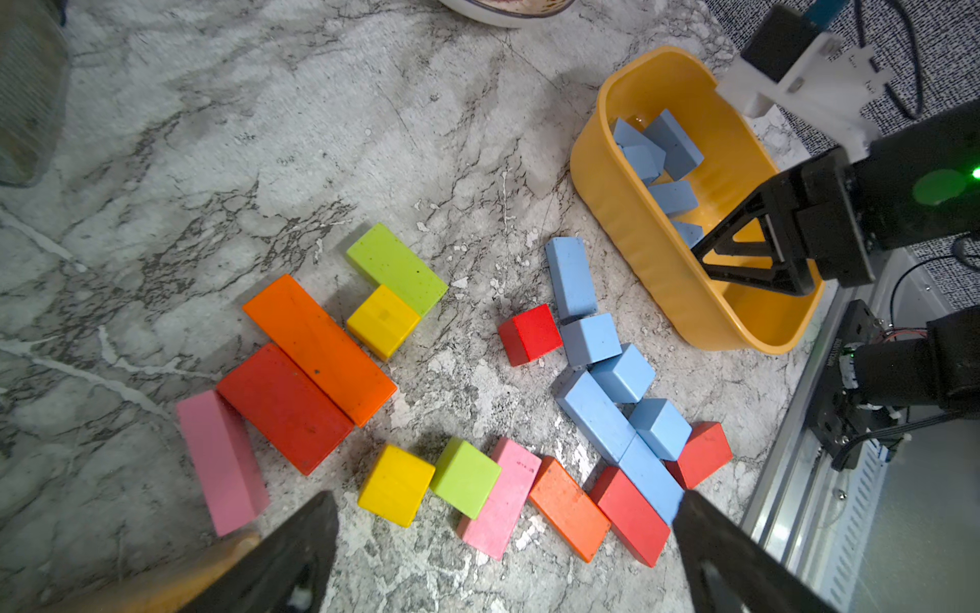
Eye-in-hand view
Move the jaws to point at the green bar at (379, 254): how far each way? Measure in cm.
Answer: left: 7.4 and up: 2.3
Compute the distance along the gripper's forward axis from the finger tips to the yellow cube at (383, 322). Measure in cm. Leave out the unit.
Answer: 10.4
Gripper needs to go left or right to reach the yellow cube at (383, 322)?
Answer: left
Compute the lateral displacement of the yellow tray at (723, 315) from the center of the fingertips. Measure in cm.
Answer: right: 16.4
Would the hand remain short of the green bar at (379, 254) following a 20 centimeters forward move along its axis?
Answer: no
